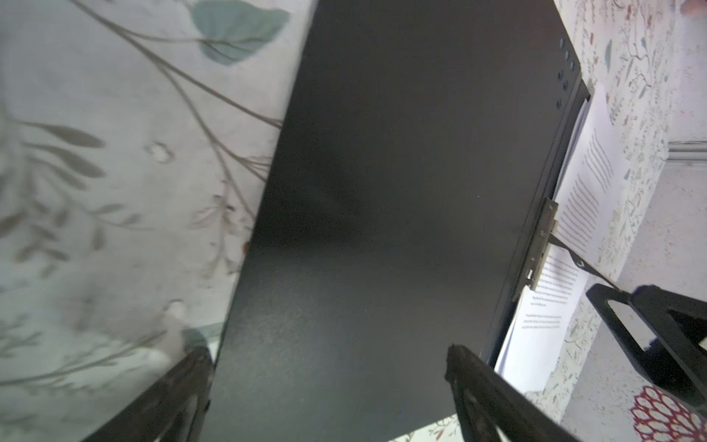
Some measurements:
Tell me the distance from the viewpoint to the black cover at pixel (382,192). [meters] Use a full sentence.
The estimated depth of the black cover at pixel (382,192) from the camera is 0.122 meters.
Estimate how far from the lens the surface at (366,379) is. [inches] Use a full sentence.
The range from the camera to the surface at (366,379) is 5.7 inches.
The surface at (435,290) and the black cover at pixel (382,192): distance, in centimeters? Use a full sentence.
The surface at (435,290) and the black cover at pixel (382,192) sit about 8.3 centimeters from each other.
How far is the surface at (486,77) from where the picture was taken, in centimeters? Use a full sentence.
Relative to the camera, the surface at (486,77) sits at a depth of 14.7 centimeters.
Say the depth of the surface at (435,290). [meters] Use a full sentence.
The range from the camera to the surface at (435,290) is 0.164 meters.
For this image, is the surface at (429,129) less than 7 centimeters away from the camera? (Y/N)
N
